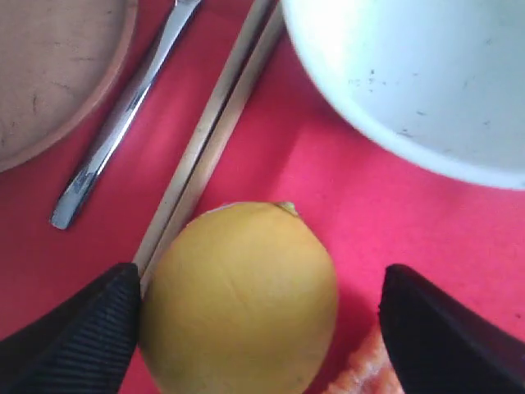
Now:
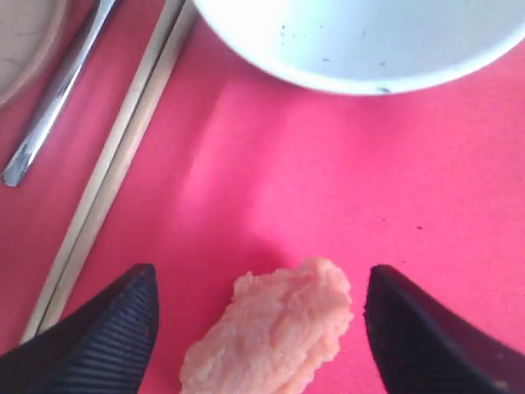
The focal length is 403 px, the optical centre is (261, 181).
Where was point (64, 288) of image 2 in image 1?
hidden
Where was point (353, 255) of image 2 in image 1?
hidden
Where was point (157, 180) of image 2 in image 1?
hidden
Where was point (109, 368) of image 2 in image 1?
on the gripper
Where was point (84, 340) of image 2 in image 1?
on the gripper
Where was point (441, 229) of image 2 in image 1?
out of view
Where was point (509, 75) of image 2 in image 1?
out of view
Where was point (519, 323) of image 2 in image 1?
out of view
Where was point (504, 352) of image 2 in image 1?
on the gripper
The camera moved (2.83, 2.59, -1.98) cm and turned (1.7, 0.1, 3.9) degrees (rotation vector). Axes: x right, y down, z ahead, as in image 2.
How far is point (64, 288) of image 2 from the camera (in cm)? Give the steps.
In image 1: hidden, so can't triangulate
Estimated depth ≈ 17.1 cm
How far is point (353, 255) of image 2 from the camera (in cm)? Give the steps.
In image 1: hidden, so can't triangulate
Estimated depth ≈ 16.2 cm
